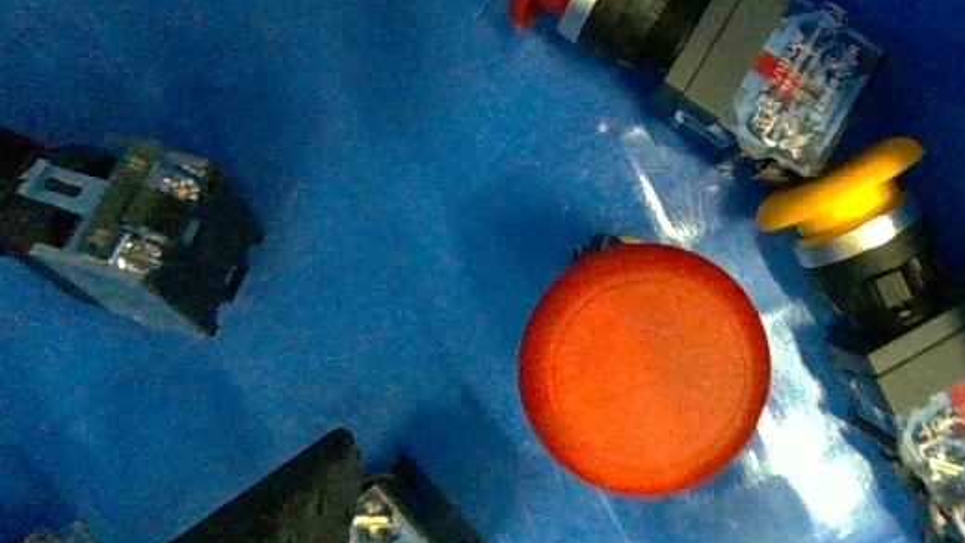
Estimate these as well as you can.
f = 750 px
Q: If this image were rotated a full 360 degrees, on which side of the yellow button located at 848,199 would the upright red button located at 644,365 be, left or right?
A: Left
Q: Counting sideways only, which of the upright red button located at 644,365 or the yellow button located at 848,199 sits farther from the left side of the frame?
A: The yellow button
